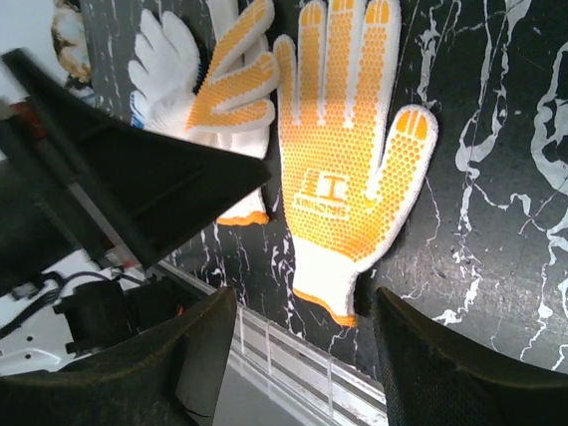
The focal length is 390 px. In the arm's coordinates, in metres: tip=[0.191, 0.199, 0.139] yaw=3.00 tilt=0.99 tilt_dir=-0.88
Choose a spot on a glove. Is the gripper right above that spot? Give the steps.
Glove: pixel (348, 200)
Spot straight below the gripper: (464, 239)
Error right in the picture ~ -0.087 m
Error up in the picture ~ 0.014 m
Picture right, in the arm's axes = (cos(yaw), sin(yaw)) = (cos(3.00), sin(3.00)) = (-0.990, 0.141)
Picture up, in the arm's axes = (-sin(yaw), cos(yaw)) = (-0.141, -0.990)
Move = error right * picture right + error up * picture up = -0.087 * (-0.990, 0.141) + 0.014 * (-0.141, -0.990) = (0.084, -0.026) m
New position = tip + move = (0.191, 0.199) + (0.084, -0.026) = (0.275, 0.173) m
Distance to move = sqrt(0.084**2 + (-0.026)**2) = 0.088 m
Lined up (within 0.02 m)? 0.088 >= 0.02, so no
